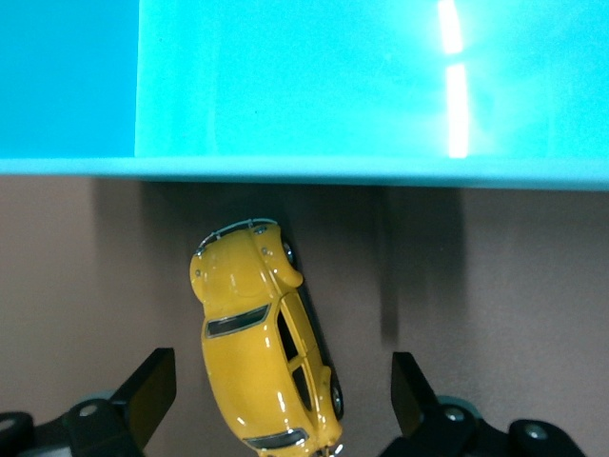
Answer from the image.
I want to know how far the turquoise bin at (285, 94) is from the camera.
Around 175 millimeters

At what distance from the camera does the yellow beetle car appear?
Around 149 millimeters

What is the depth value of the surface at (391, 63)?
Around 163 millimeters

